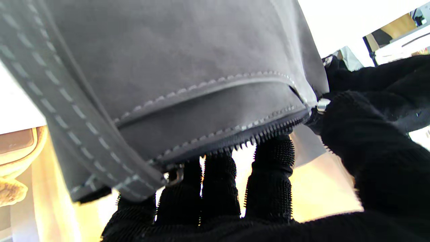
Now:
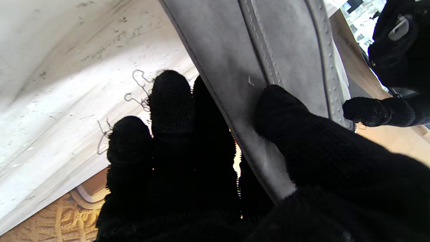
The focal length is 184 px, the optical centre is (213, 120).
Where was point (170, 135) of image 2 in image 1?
moved
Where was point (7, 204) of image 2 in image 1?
out of view
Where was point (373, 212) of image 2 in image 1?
on the gripper
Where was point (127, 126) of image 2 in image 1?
moved
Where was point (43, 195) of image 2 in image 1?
out of view
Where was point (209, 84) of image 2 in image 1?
moved
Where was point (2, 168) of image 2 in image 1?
out of view
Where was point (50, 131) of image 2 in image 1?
out of view
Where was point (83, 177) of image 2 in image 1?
out of view
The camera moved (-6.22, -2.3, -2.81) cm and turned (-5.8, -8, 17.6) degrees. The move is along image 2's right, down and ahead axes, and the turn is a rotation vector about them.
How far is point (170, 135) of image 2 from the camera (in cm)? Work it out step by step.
Same point in image 1: it moved, so can't triangulate
Estimated depth: about 8.4 cm
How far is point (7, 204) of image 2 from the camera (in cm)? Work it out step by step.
Same point in image 1: out of view, so can't triangulate
Estimated depth: about 26.2 cm
